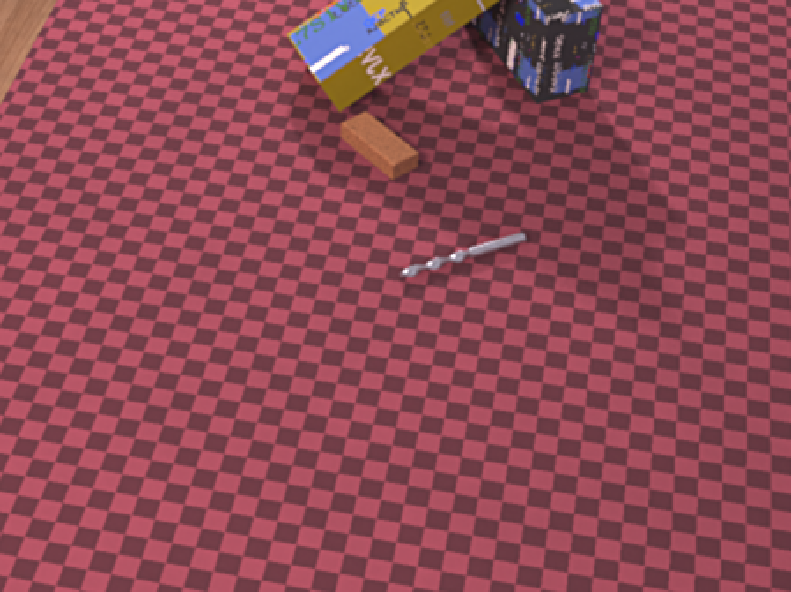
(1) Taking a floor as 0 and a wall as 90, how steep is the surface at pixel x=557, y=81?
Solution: 90°.
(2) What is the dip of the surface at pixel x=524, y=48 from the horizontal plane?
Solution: 90°.
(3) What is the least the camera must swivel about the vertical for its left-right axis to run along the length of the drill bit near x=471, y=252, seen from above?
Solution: 26°.
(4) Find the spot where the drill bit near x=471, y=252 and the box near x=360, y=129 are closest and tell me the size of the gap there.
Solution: 7.4 cm.
